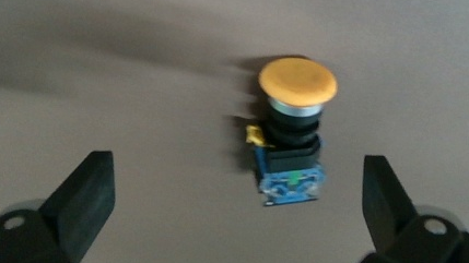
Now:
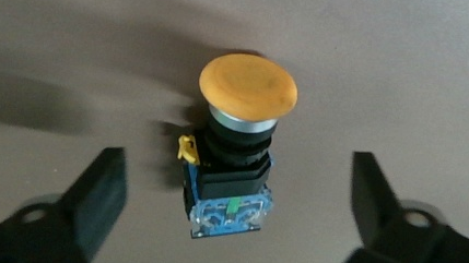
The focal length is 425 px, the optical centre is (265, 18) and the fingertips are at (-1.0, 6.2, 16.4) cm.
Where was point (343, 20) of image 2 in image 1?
[370, 25]
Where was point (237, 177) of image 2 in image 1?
[295, 154]
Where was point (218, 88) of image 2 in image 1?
[273, 84]
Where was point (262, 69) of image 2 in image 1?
[308, 68]
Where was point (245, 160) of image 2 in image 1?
[299, 140]
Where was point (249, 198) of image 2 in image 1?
[306, 171]
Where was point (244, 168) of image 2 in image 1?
[299, 147]
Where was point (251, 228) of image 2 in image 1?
[310, 198]
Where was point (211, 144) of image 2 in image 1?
[273, 129]
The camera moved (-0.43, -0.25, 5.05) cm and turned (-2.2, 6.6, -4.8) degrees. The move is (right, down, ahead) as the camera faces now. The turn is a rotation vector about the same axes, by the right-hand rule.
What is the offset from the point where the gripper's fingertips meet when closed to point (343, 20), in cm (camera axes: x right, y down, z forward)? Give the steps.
Same point in image 1: (370, 25)
Lens distortion: small
Corrected for the turn = (370, 25) rotated by (2.2, -6.6, 4.8) degrees = (319, 15)
Parallax in x = 319 - 343 = -24 px
Pixels from centre = 319 - 265 = 54 px
Depth = (focal length · move right - pixels from centre · move ahead) / parallax = (425 · (-0.43) - 54 · 5.05) / (-24) = (-182.75 - 272.7) / (-24) = -455.45 / (-24) = 19.0 cm
Right of the camera = (x - centre x) · depth / focal length = (343 - 265) · 19.0 / 425 = 3.5 cm
Down from the camera = (y - centre y) · depth / focal length = (20 - 18) · 19.0 / 425 = 0.1 cm
From the fingertips = (right, down, depth) - fingertips = (3.5, 0.1, 19.0) - (-1.0, 6.2, 16.4) = (4.5, -6.1, 2.6) cm
Would closing now pinch that exact spot? no
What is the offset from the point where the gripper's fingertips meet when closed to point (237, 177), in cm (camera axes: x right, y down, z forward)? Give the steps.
Same point in image 1: (295, 154)
Lens distortion: small
Corrected for the turn = (295, 154) rotated by (2.2, -6.6, 4.8) degrees = (235, 136)
Parallax in y = 136 - 177 = -41 px
Pixels from centre = 136 - 18 = 118 px
Depth = (focal length · move down - pixels from centre · move ahead) / parallax = (425 · (-0.25) - 118 · 5.05) / (-41) = (-106.25 - 595.9) / (-41) = -702.15 / (-41) = 17.1 cm
Right of the camera = (x - centre x) · depth / focal length = (237 - 265) · 17.1 / 425 = -1.1 cm
Down from the camera = (y - centre y) · depth / focal length = (177 - 18) · 17.1 / 425 = 6.4 cm
From the fingertips = (right, down, depth) - fingertips = (-1.1, 6.4, 17.1) - (-1.0, 6.2, 16.4) = (-0.1, 0.2, 0.7) cm
Would closing now pinch that exact spot? maybe
